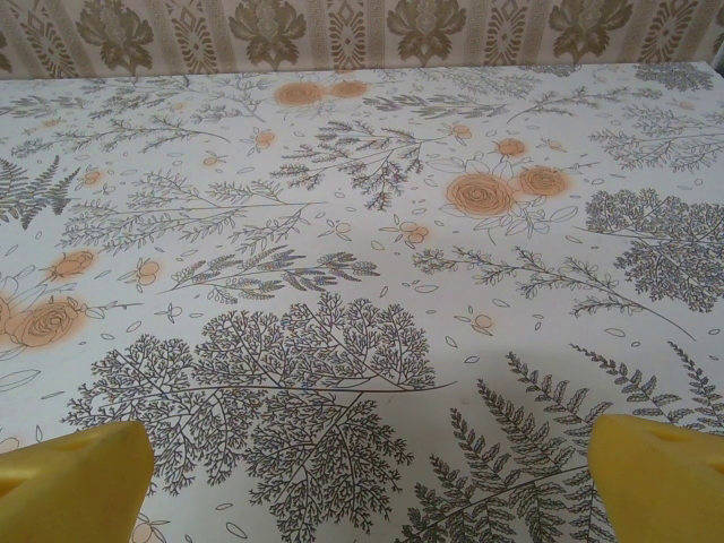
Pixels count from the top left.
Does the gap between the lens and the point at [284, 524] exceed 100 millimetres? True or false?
true
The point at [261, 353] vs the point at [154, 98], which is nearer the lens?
the point at [261, 353]
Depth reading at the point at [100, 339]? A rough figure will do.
~208 millimetres
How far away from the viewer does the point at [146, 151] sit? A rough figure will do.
~312 millimetres
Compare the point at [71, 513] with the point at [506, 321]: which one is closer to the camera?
the point at [71, 513]
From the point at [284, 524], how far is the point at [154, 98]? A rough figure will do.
~343 millimetres
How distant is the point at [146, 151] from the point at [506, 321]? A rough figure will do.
~268 millimetres
